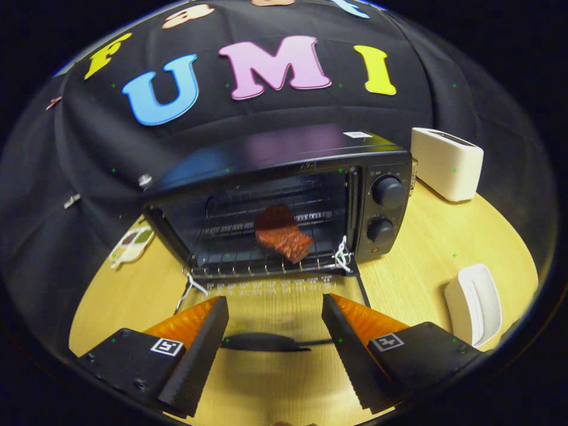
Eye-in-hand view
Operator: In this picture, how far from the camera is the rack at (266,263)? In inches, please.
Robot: around 9.8 inches
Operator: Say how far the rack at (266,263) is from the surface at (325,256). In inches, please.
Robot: around 3.1 inches
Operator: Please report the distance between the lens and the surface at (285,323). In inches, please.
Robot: around 8.6 inches
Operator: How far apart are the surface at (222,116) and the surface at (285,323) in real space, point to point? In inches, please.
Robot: around 27.5 inches
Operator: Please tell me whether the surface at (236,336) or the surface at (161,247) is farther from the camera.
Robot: the surface at (161,247)
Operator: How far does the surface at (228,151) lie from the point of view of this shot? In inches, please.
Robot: around 10.0 inches
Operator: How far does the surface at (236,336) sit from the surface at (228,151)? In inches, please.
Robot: around 11.7 inches
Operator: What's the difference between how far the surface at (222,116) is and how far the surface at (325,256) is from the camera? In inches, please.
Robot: around 13.3 inches
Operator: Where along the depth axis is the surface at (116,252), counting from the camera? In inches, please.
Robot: around 14.7 inches
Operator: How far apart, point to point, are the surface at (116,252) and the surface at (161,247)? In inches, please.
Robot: around 6.9 inches
